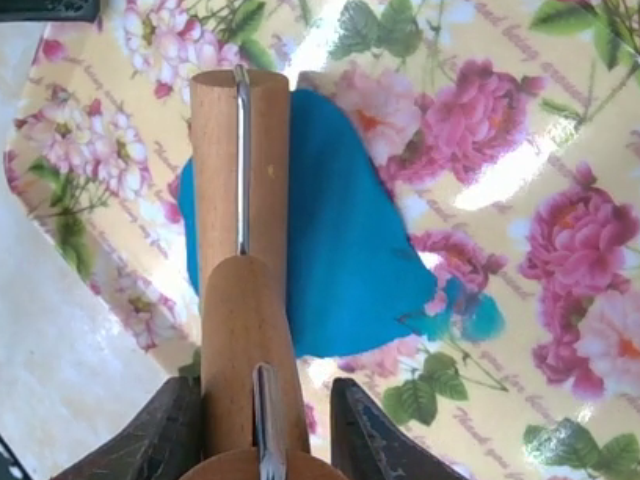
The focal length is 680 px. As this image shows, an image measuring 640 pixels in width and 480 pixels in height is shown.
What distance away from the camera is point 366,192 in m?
0.233

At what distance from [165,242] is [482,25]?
6.05 inches

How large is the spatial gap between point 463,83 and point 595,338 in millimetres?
86

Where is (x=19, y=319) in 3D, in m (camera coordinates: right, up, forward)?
(-0.165, -0.043, 0.362)

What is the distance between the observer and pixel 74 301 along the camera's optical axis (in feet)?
1.097

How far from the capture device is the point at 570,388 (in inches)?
8.39

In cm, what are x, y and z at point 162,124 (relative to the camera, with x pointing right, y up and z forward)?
(-6.4, 4.6, 27.5)

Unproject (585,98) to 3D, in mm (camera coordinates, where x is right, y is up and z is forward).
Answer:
(74, 39, 195)

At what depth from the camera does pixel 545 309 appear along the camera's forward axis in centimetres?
21.2

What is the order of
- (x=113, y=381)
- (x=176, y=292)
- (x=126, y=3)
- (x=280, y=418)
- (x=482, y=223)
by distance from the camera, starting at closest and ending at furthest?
(x=280, y=418), (x=482, y=223), (x=126, y=3), (x=176, y=292), (x=113, y=381)

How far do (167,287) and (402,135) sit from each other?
129 millimetres

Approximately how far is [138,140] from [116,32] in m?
0.043

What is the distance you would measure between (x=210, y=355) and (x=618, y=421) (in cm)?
13.1

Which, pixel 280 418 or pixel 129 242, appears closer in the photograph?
pixel 280 418

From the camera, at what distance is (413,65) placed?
21.7 cm

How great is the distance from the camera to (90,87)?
0.957ft

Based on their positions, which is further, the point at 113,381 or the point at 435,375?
the point at 113,381

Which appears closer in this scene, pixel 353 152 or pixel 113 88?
pixel 353 152

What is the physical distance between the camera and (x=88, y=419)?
35.1 cm

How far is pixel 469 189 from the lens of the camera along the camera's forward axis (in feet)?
0.709

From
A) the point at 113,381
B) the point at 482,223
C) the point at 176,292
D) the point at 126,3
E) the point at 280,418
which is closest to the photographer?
the point at 280,418

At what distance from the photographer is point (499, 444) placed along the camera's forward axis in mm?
229
